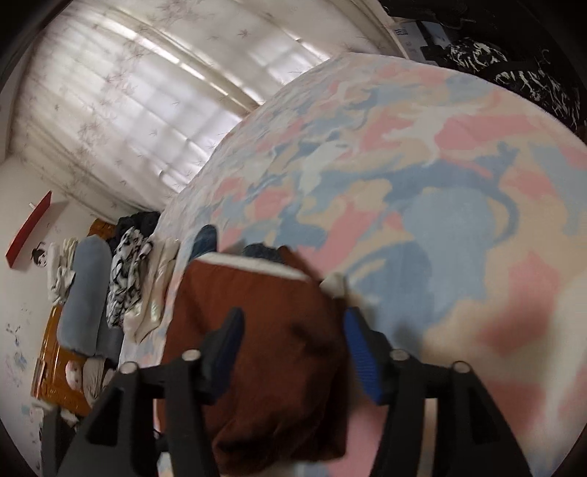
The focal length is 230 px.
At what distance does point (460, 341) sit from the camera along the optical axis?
0.116 meters

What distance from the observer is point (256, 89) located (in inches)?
37.76

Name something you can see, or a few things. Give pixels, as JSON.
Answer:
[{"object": "white see-through curtain", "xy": [139, 103]}]

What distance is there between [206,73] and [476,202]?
1278 mm

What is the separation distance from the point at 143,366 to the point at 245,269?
56.3 cm

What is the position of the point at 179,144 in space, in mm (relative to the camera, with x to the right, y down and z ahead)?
(-708, -676, 1145)

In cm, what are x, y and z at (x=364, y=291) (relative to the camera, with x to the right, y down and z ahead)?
(6.4, 3.5, 19.8)

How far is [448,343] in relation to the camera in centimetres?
12.2

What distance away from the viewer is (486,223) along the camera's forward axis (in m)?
0.134

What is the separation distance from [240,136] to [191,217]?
417 millimetres

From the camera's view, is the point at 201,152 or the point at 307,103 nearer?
the point at 307,103

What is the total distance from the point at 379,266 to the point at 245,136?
795 mm

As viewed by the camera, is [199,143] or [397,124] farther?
[199,143]

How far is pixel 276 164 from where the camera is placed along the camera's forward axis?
45.8 cm

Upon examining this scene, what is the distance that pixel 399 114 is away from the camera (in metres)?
0.262

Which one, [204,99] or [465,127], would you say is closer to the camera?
[465,127]

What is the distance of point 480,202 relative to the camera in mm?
143

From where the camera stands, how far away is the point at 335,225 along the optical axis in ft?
0.865
